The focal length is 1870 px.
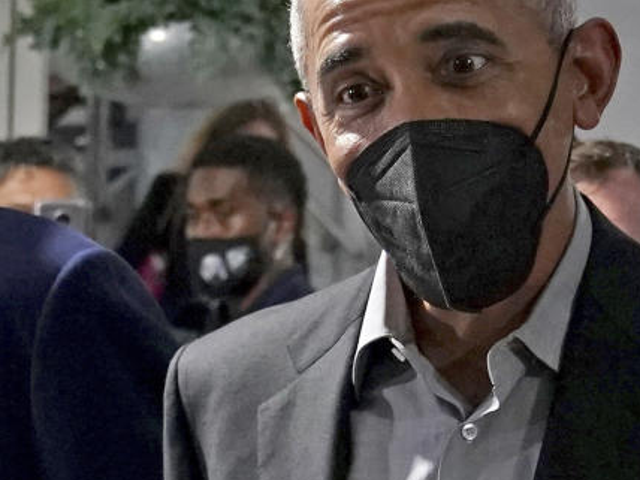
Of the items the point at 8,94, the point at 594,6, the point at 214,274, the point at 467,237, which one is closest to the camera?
the point at 467,237

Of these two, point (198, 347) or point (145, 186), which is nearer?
point (198, 347)

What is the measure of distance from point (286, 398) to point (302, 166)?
3477mm

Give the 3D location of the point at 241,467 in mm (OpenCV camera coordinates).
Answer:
(-71, 207, 1693)

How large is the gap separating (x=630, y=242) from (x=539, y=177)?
0.43 ft

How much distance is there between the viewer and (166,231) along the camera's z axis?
5060mm

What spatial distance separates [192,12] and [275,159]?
19.0 inches

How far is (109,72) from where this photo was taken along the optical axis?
5.06 metres

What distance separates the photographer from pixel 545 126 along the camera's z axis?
1.62 meters

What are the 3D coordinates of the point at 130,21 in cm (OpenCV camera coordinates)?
(-50, -58, 495)

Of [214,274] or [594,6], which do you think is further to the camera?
[594,6]

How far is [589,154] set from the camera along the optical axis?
137 inches

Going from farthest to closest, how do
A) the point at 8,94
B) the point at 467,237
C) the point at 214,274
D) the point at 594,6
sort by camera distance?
the point at 594,6, the point at 8,94, the point at 214,274, the point at 467,237

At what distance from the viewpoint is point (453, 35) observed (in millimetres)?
1591

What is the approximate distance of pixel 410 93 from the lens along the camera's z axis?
1.59m

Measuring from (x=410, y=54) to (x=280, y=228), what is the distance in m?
3.19

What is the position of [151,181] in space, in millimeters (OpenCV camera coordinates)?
(-479, -166, 5300)

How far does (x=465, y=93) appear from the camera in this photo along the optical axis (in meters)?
1.60

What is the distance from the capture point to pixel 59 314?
2.11 meters

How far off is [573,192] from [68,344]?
680mm

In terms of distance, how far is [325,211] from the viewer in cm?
609

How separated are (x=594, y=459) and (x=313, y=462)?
0.83 feet

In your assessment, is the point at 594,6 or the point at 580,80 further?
the point at 594,6
